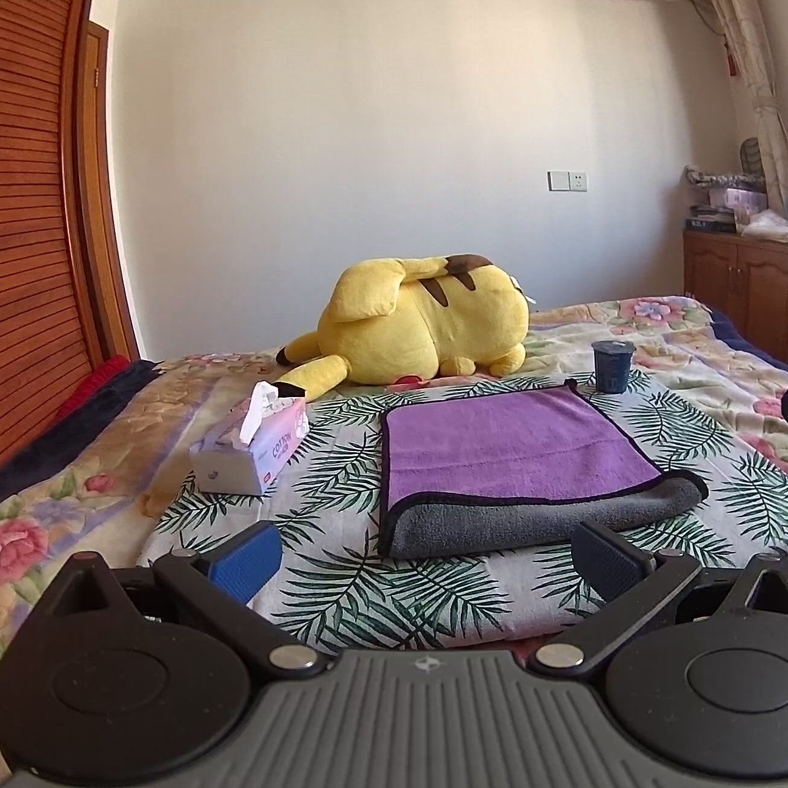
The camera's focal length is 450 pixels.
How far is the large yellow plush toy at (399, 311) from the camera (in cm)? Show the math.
Physical size ≈ 20.0 cm
Opposite edges: (393, 258), (408, 376)
Size in the image = √((408 - 393)² + (376 - 258)²) = 119 px
Distance = focal length · physical size / size in the image = 450 · 20.0 / 119 = 75.6 cm
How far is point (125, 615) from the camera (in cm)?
6.1
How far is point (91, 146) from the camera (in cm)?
112.2
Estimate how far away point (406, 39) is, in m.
1.227
